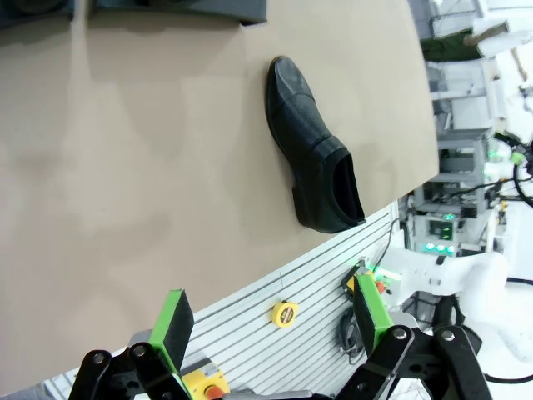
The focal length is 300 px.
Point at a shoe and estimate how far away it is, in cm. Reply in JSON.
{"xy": [316, 159], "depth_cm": 40.0}
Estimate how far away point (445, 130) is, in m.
2.912
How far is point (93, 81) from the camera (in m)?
0.278
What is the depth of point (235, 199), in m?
0.408
